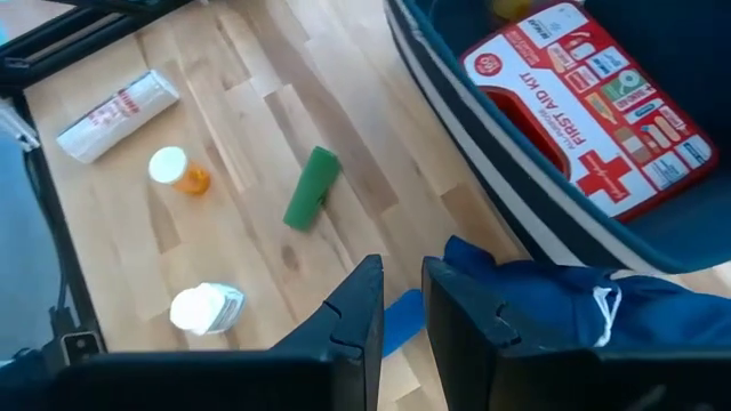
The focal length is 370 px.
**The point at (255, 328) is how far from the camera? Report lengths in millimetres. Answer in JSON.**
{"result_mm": 443}

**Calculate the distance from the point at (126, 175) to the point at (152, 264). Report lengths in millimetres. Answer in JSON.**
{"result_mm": 137}

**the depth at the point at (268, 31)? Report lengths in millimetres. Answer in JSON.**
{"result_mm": 551}

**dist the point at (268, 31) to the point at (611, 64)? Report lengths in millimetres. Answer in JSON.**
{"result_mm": 452}

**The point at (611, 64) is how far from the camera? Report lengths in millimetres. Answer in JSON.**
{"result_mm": 384}

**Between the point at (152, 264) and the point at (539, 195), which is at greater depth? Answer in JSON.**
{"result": "point at (152, 264)"}

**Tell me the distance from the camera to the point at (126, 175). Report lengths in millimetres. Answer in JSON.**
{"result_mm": 513}

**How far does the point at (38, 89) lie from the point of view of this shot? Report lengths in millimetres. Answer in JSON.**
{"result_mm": 568}

